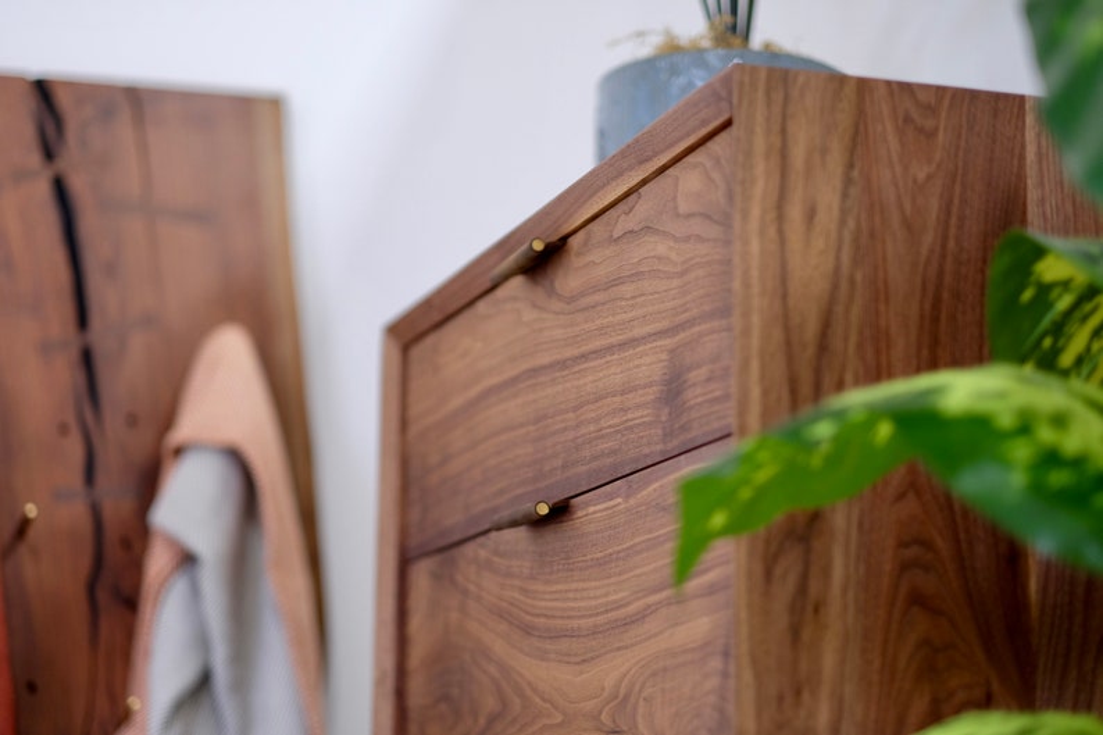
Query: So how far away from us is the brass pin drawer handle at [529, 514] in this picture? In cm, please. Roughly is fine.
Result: 178 centimeters.
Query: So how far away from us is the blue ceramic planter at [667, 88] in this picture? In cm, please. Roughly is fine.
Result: 180 centimeters.
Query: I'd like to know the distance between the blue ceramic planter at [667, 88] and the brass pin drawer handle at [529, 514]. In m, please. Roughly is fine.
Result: 0.39 meters.
